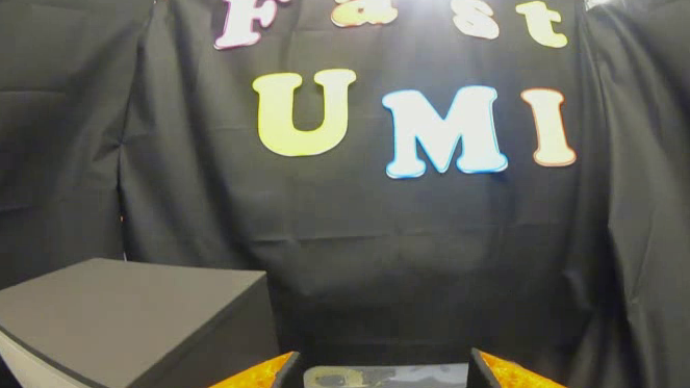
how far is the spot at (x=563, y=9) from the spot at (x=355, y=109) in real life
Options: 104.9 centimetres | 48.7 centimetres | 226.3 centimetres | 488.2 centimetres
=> 104.9 centimetres
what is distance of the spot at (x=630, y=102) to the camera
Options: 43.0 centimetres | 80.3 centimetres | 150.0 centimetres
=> 80.3 centimetres
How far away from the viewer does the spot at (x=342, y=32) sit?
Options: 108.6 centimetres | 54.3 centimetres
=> 108.6 centimetres
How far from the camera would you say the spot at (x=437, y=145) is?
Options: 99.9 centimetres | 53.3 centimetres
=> 99.9 centimetres
